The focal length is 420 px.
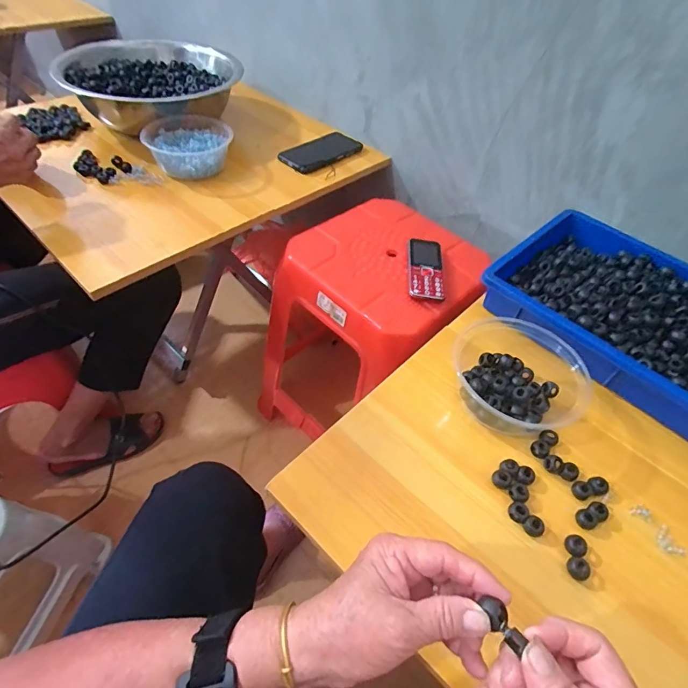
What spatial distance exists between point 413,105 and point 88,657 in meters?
0.827

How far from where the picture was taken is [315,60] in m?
0.847

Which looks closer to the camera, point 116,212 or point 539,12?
point 539,12

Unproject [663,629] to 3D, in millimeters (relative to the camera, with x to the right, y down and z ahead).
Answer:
(258, 231, 338)

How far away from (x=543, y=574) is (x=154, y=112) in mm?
912

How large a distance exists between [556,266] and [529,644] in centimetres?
46.8

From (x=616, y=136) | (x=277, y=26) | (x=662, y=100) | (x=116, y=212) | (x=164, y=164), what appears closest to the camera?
(x=662, y=100)

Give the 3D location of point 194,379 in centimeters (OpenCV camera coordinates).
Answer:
(-37.8, 8.9, 105.8)

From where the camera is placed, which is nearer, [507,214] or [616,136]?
[616,136]

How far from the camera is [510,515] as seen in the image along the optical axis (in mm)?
384

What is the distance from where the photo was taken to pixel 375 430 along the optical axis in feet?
1.415

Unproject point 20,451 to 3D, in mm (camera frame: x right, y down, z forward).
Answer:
(-685, 227, 887)

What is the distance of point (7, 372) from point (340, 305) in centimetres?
58.3

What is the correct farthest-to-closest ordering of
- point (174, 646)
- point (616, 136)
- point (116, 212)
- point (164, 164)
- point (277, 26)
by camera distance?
point (277, 26), point (164, 164), point (116, 212), point (616, 136), point (174, 646)

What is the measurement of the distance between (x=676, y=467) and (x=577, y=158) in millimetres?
433

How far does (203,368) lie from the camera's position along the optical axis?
109.2 centimetres

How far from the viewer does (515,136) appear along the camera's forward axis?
652 mm

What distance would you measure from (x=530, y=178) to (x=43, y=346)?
86.4cm

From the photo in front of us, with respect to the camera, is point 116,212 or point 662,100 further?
point 116,212

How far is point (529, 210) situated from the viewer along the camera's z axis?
0.697 m

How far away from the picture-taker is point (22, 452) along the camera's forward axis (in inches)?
34.74

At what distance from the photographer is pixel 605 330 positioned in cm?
47.4

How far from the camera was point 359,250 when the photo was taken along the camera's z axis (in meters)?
0.680
